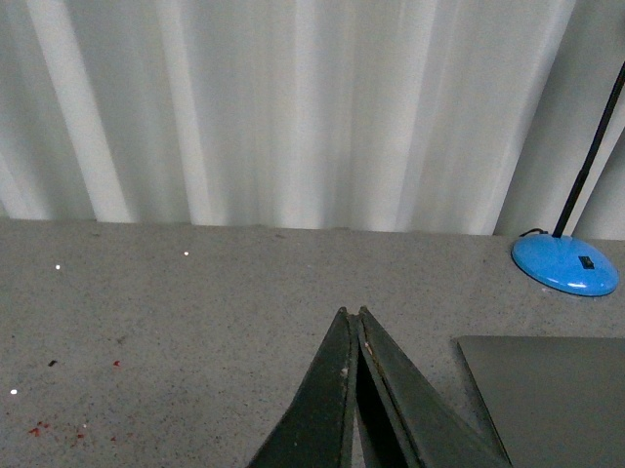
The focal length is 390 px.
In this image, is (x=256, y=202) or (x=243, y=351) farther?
(x=256, y=202)

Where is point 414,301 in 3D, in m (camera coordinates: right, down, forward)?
(0.130, 0.079, 0.494)

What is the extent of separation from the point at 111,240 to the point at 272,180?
25.7 cm

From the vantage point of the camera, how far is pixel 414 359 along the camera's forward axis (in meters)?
0.41

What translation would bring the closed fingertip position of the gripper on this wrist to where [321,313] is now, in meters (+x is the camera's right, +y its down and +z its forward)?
(0.003, 0.067, 0.365)

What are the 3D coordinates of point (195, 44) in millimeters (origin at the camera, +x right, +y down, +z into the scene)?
(-148, -250, 493)

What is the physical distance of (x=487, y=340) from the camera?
16.98 inches

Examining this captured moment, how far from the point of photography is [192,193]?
23.88 inches

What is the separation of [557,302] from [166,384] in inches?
19.12

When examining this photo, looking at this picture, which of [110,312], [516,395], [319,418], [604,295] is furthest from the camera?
[604,295]

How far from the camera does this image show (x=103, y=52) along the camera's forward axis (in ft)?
1.67

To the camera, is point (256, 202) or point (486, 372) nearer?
point (486, 372)

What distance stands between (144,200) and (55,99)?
18.5 centimetres

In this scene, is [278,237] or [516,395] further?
[278,237]

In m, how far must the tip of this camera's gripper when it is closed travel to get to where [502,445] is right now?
0.32

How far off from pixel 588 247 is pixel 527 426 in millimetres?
354

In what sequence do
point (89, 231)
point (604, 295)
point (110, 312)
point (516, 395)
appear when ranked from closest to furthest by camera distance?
1. point (516, 395)
2. point (110, 312)
3. point (604, 295)
4. point (89, 231)

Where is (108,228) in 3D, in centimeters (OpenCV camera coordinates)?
(-31.9, -1.8, 60.8)

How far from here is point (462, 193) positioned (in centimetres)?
62.8

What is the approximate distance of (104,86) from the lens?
52.8 centimetres

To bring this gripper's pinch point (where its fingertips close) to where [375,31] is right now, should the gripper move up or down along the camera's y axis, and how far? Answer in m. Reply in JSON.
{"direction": "up", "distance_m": 0.284}

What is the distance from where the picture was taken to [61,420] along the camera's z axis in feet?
1.09

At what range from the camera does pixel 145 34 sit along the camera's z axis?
50.4 cm

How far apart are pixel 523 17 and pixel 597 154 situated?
0.23 meters

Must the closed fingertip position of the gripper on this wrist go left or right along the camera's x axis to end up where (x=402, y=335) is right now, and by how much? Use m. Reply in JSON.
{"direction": "right", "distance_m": 0.094}

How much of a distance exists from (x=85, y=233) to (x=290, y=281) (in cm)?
33.2

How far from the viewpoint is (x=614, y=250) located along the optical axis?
633mm
